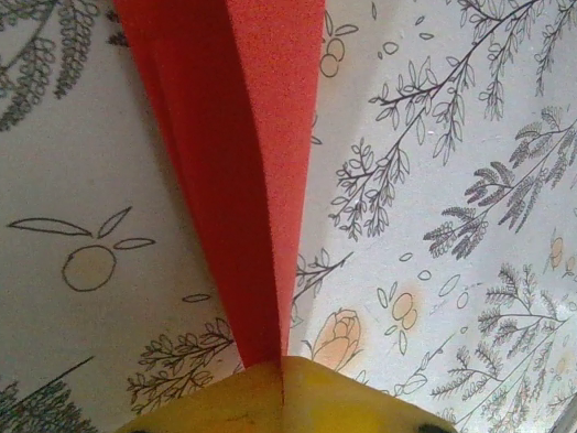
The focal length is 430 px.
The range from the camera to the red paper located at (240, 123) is 2.9in.
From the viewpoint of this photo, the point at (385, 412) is 2.7in away.
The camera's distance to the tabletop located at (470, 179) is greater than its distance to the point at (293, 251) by 1.7in.
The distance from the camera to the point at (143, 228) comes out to 3.0in.
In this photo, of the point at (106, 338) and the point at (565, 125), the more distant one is the point at (565, 125).
